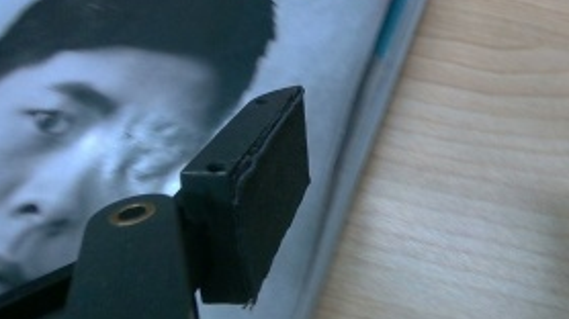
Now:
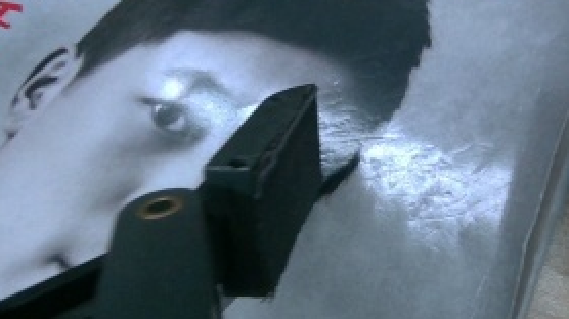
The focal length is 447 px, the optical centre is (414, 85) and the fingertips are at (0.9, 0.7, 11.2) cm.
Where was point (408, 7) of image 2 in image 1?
[258, 11]
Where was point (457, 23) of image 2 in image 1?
[296, 19]
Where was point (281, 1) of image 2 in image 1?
[152, 18]
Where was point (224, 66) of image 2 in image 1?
[101, 76]
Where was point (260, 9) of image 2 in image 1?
[134, 26]
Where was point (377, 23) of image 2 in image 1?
[234, 26]
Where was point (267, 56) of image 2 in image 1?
[139, 63]
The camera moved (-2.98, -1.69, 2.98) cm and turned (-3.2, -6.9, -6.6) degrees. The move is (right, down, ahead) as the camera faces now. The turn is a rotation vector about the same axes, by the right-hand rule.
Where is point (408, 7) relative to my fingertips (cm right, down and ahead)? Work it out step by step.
In image 1: (258, 11)
Lens distortion: small
Without the rotation = (258, 11) rotated by (3.2, 6.9, 6.6) degrees = (325, -26)
Parallax in x = 325 − 408 = -83 px
Pixels from centre = 325 − 414 = -89 px
Depth = (focal length × move right − pixels from centre × move ahead) ÷ parallax = (447 × (-2.98) − (-89) × 2.98) ÷ (-83) = (-1332.06 − (-265.22)) ÷ (-83) = -1066.84 ÷ (-83) = 12.9 cm
Right of the camera = (x − centre x) × depth ÷ focal length = (408 − 414) × 12.9 ÷ 447 = -0.2 cm
Down from the camera = (y − centre y) × depth ÷ focal length = (7 − 85) × 12.9 ÷ 447 = -2.3 cm
From the fingertips = (right, down, depth) − fingertips = (-0.2, -2.3, 12.9) − (0.9, 0.7, 11.2) = (-1.1, -3.0, 1.7) cm
Between the fingers? no
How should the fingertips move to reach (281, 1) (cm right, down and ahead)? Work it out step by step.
In image 1: (152, 18)
Lens distortion: small
Without the rotation = (152, 18) rotated by (3.2, 6.9, 6.6) degrees = (227, -28)
Parallax in x = 227 − 281 = -54 px
Pixels from centre = 227 − 414 = -187 px
Depth = (focal length × move right − pixels from centre × move ahead) ÷ parallax = (447 × (-2.98) − (-187) × 2.98) ÷ (-54) = (-1332.06 − (-557.26)) ÷ (-54) = -774.8 ÷ (-54) = 14.3 cm
Right of the camera = (x − centre x) × depth ÷ focal length = (281 − 414) × 14.3 ÷ 447 = -4.3 cm
Down from the camera = (y − centre y) × depth ÷ focal length = (1 − 85) × 14.3 ÷ 447 = -2.7 cm
From the fingertips = (right, down, depth) − fingertips = (-4.3, -2.7, 14.3) − (0.9, 0.7, 11.2) = (-5.2, -3.4, 3.1) cm
Between the fingers? no
